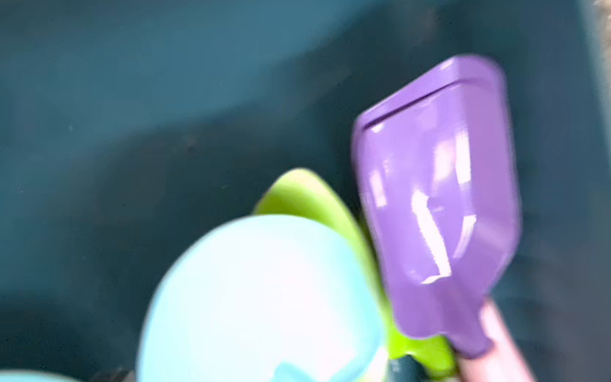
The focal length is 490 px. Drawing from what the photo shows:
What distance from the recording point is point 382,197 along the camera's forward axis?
17.2 centimetres

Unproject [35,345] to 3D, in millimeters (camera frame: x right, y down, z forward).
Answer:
(-73, 38, 155)

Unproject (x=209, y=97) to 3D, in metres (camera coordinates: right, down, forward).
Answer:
(-0.031, -0.030, 0.165)

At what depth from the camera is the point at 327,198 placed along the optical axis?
0.160 meters

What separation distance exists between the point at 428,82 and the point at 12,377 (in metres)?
0.142

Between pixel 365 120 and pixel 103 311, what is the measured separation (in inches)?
3.75

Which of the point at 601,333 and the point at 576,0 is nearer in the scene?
the point at 576,0

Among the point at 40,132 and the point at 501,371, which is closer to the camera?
the point at 40,132

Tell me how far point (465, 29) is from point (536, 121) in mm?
44

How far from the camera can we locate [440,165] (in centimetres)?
18.2

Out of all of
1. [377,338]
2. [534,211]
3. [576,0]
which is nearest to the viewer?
[576,0]

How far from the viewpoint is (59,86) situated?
14.7 cm

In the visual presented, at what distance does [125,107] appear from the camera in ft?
0.509

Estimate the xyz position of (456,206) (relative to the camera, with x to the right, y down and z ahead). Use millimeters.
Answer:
(58, 5, 185)

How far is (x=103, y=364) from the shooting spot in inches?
6.47

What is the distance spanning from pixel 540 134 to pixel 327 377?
4.45 inches

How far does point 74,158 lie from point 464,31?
143mm

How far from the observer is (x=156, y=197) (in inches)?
6.42

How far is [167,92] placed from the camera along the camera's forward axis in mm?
160

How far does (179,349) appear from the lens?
0.147 m

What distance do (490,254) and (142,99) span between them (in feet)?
0.452

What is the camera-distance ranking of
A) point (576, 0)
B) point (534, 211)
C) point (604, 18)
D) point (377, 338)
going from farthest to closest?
point (604, 18)
point (534, 211)
point (377, 338)
point (576, 0)

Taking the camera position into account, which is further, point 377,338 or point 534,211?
point 534,211
